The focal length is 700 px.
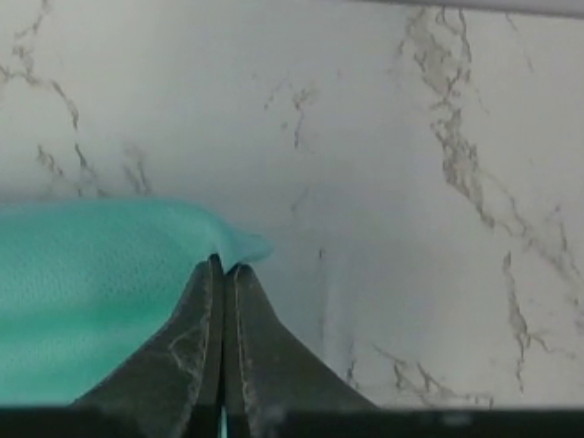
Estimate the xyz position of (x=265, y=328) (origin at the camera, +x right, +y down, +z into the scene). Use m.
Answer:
(-0.004, 0.016, 0.107)

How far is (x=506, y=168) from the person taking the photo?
210mm

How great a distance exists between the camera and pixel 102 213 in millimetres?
186

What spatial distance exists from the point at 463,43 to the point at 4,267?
0.147 m

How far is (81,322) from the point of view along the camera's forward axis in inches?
7.22

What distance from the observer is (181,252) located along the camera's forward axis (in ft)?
0.601

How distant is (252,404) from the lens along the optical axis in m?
0.078

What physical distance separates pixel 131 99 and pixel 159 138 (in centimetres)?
1.6

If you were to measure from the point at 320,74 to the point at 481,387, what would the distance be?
102 millimetres

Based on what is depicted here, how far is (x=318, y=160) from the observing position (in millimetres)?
210

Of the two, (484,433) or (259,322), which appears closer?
(484,433)

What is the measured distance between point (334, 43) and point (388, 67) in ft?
0.058

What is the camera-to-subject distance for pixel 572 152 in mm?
210

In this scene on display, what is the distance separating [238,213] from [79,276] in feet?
0.170

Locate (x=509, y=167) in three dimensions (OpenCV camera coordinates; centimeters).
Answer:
(6.3, -1.5, 21.0)

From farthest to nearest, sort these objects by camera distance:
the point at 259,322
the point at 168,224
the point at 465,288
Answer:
the point at 465,288, the point at 168,224, the point at 259,322

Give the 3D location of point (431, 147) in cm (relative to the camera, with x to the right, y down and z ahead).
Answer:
(4.1, -2.1, 21.0)

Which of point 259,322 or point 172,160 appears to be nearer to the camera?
point 259,322

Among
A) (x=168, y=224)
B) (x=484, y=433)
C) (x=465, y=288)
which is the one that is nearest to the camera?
(x=484, y=433)

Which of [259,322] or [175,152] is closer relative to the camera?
[259,322]

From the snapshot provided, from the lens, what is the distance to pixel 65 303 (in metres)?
0.181

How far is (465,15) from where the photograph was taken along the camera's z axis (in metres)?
0.214

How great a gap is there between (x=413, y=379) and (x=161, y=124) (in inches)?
4.16
